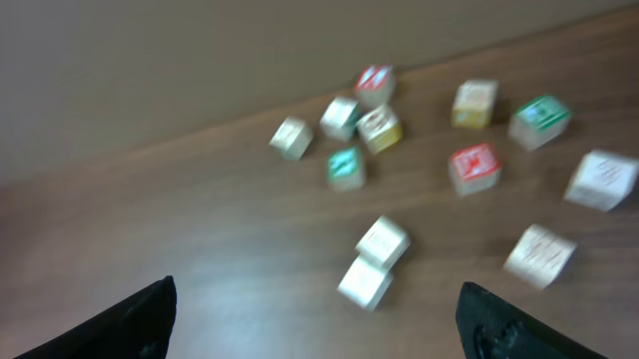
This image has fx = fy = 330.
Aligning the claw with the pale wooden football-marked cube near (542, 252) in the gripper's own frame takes 17 centimeters right and 8 centimeters down.
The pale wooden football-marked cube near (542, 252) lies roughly 22 centimeters from the fingertips.
